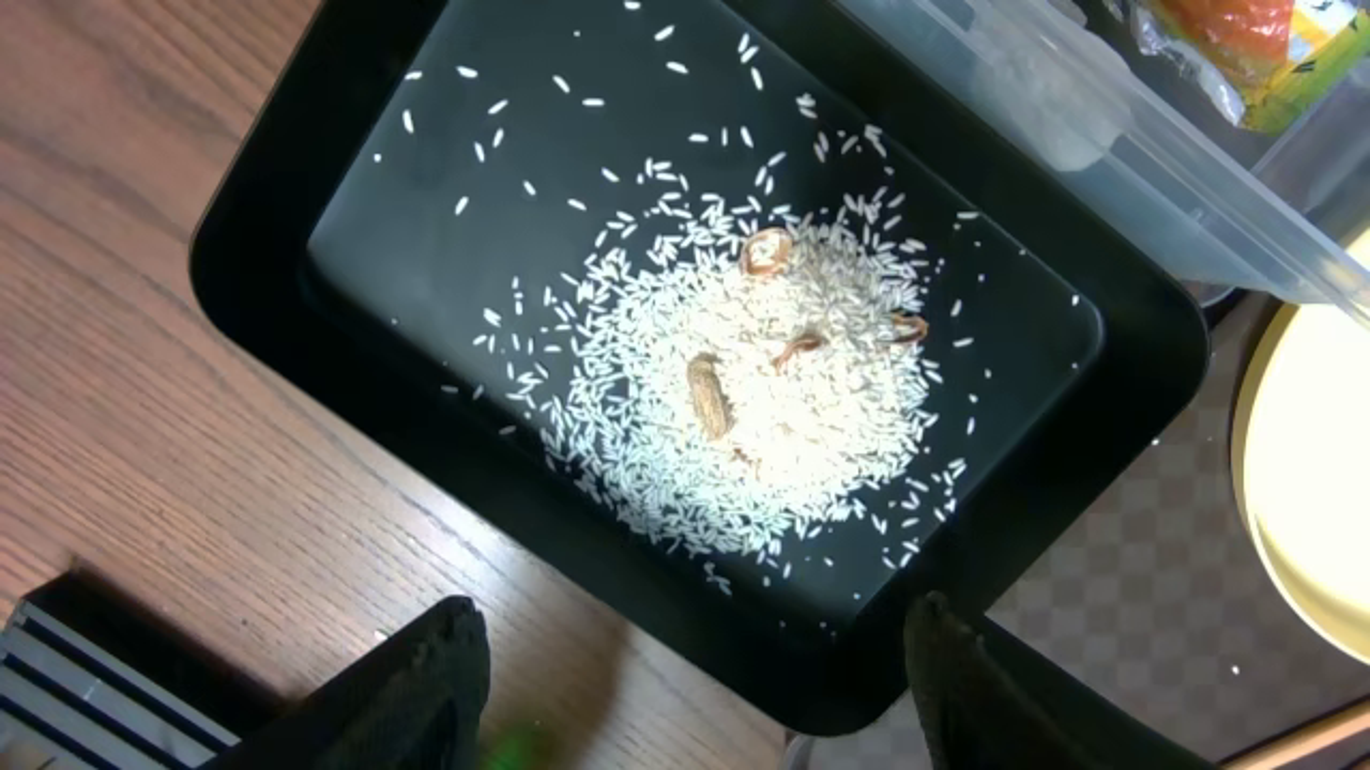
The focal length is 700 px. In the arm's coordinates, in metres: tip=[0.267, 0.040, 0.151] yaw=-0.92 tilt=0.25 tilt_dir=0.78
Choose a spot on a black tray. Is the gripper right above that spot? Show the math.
Black tray: at (349, 279)
Going straight down, the gripper lands at: (701, 393)
Offset right in the picture ~ -0.129 m
Offset up in the picture ~ 0.038 m
Picture right, in the arm's axes = (cos(yaw), sin(yaw)) = (cos(-0.92), sin(-0.92)) = (0.606, -0.796)
Picture up, in the arm's axes = (-sin(yaw), cos(yaw)) = (0.796, 0.606)
Move = offset right * picture right + offset up * picture up = -0.129 * (0.606, -0.796) + 0.038 * (0.796, 0.606) = (-0.048, 0.126) m
Goal = tip + move = (0.267, 0.040) + (-0.048, 0.126) = (0.219, 0.166) m
Length of the move = sqrt((-0.048)**2 + 0.126**2) = 0.135 m
Lined up (within 0.02 m)? 0.135 >= 0.02, so no
